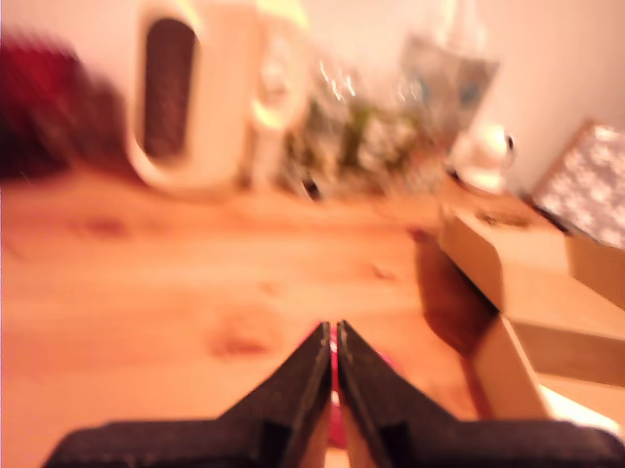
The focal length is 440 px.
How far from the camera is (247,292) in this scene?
1.280ft

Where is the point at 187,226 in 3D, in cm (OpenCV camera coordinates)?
(-12.7, -1.1, 43.6)

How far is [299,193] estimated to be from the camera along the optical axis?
1.765 ft

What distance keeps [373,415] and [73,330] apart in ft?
1.002

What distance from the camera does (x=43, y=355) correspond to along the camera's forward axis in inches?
11.79

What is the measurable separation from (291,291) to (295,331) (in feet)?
0.154

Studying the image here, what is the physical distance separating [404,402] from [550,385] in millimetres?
382

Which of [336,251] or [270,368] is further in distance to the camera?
[336,251]

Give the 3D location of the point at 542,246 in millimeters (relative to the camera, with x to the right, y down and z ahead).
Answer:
(271, 10, 528)

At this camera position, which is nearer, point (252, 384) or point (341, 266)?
point (252, 384)

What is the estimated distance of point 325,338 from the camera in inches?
4.48

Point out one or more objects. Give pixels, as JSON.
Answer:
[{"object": "cardboard box", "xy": [526, 283]}]

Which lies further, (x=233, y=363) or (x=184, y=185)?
(x=184, y=185)

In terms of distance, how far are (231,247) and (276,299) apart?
0.076 m

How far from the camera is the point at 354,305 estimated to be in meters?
0.415

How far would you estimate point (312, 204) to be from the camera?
1.736 ft

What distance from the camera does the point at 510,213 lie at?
66.2 centimetres

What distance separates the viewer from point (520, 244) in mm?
523
